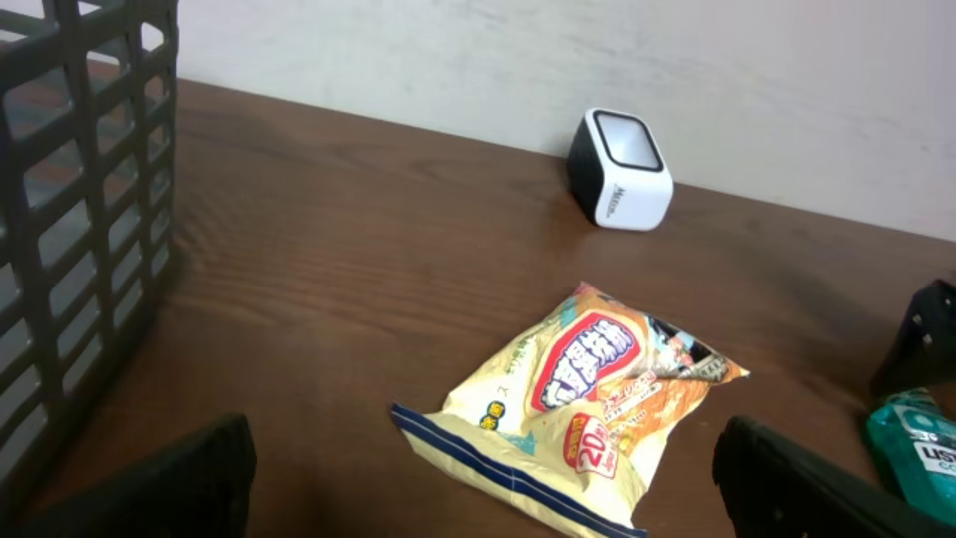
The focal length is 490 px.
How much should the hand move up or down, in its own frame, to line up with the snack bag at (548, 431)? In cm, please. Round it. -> Shift 11 cm down.
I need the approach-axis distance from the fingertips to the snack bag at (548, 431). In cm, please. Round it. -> 12 cm from the fingertips.
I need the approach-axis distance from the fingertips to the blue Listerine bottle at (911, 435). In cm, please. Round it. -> 18 cm from the fingertips.
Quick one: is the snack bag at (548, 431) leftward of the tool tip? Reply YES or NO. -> NO
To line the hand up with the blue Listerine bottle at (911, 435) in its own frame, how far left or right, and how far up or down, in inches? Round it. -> Move 12 in right and 7 in down.
